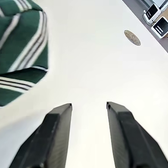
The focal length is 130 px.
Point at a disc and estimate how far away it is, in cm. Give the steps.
Pixel: (132, 37)
Opposite edges: (124, 30), (139, 45)
Size in pixels = sqrt((139 - 124)^2 + (45 - 30)^2) = 21 px
Physical size: about 5.9 cm
Distance from the camera = focal length * physical size / size in pixels = 130 * 5.9 / 21 = 36.5 cm
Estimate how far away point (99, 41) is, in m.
0.273
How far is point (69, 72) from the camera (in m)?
0.193
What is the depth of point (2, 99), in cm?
10.9
